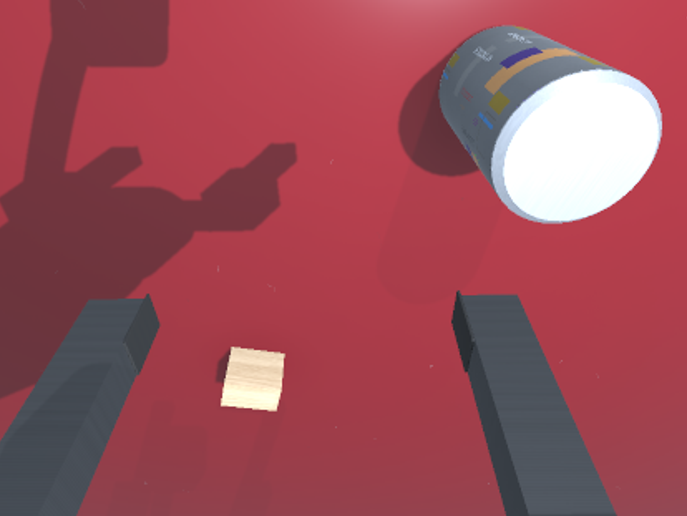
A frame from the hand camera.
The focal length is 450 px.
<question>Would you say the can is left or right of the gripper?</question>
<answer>For the can, it's right.</answer>
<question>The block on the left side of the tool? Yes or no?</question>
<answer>yes</answer>
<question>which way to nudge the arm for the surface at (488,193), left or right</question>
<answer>Right, that's it.</answer>
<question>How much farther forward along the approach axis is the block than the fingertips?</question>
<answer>157 millimeters ahead.</answer>
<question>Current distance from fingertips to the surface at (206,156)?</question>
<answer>Distance is 224 millimeters.</answer>
